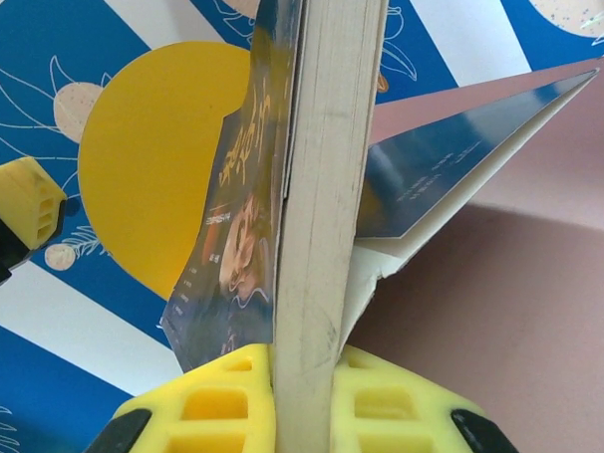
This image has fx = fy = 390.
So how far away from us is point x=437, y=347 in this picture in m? The scene depth at point x=437, y=347 is 0.129 m.
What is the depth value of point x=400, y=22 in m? Point x=400, y=22 lies at roughly 0.564 m from the camera.
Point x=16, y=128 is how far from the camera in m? The camera is separated from point x=16, y=128 by 0.611 m.
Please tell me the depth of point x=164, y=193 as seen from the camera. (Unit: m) In this image, the depth of point x=164, y=193 is roughly 0.281 m.
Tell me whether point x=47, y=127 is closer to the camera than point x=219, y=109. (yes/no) No
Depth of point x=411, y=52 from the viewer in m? Measured from the camera, point x=411, y=52 is 0.600 m away.
